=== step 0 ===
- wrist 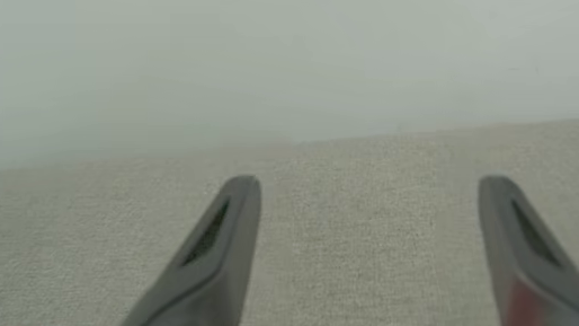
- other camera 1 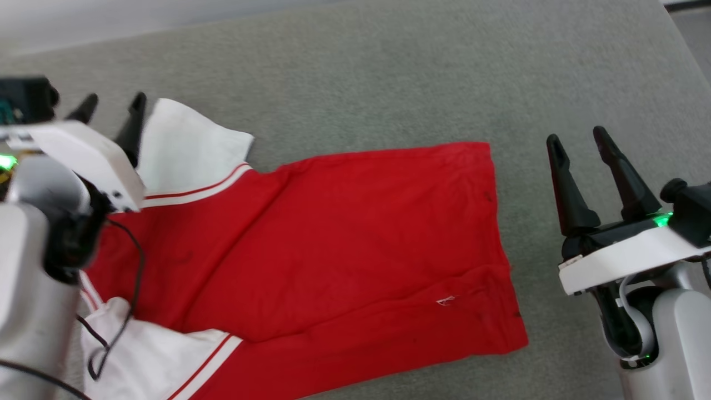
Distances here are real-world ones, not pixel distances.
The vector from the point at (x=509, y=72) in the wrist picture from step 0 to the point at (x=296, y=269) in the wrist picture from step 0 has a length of 14.7 inches.
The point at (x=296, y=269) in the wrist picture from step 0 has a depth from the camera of 12.2 inches.
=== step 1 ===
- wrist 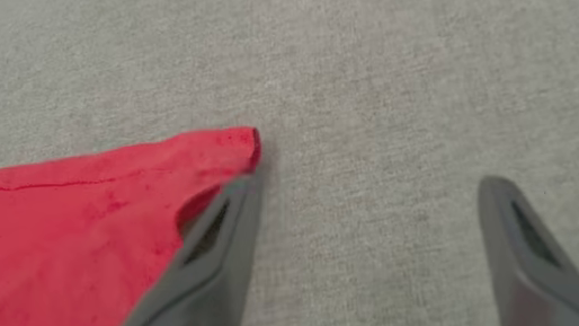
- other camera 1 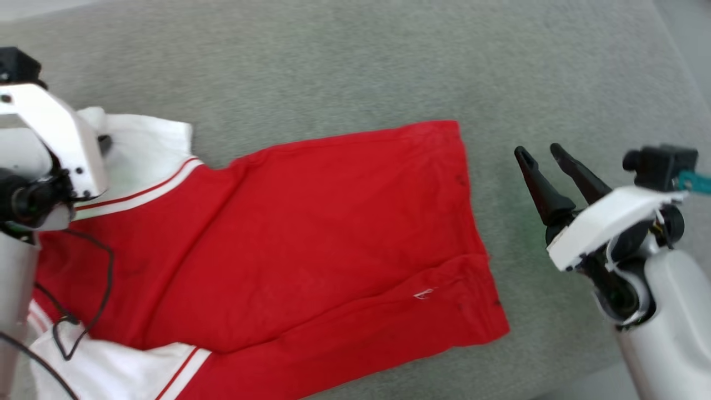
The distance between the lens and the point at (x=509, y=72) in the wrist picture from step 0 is 22.0 inches.
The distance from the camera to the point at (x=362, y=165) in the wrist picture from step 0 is 15.5 inches.
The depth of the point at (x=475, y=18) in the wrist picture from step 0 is 21.1 inches.
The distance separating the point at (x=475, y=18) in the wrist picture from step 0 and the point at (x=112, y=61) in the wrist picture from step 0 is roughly 15.6 inches.
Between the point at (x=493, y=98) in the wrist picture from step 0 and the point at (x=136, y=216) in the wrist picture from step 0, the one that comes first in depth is the point at (x=136, y=216) in the wrist picture from step 0.
